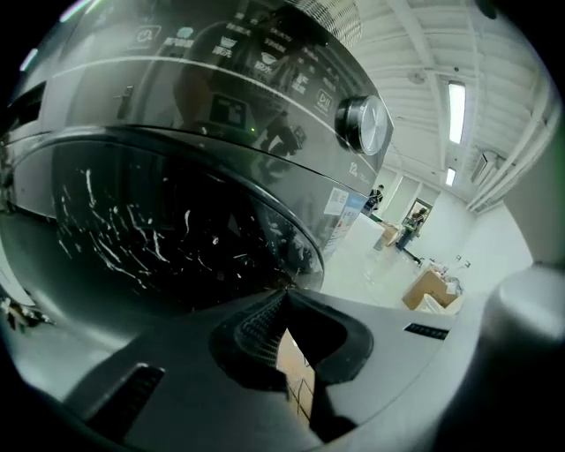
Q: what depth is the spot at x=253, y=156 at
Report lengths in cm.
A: Estimated at 8.4 centimetres.
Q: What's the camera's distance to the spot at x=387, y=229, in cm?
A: Roughly 327.9 centimetres from the viewpoint.
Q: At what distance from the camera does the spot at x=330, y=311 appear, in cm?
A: Approximately 6.4 centimetres.
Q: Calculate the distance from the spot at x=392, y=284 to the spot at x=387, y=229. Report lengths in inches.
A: 80.6 inches or so.
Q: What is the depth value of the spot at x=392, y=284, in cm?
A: I'd estimate 182.1 centimetres.
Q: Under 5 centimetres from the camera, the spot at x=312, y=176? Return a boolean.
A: false
